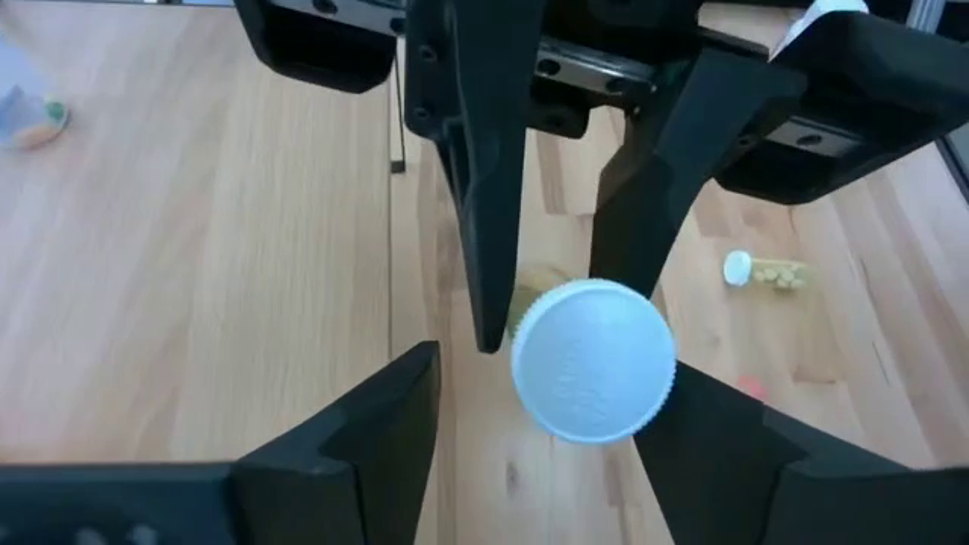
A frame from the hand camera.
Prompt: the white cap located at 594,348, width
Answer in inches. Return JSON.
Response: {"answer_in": 1.0}

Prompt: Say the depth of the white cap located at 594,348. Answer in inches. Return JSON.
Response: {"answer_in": 3.0}

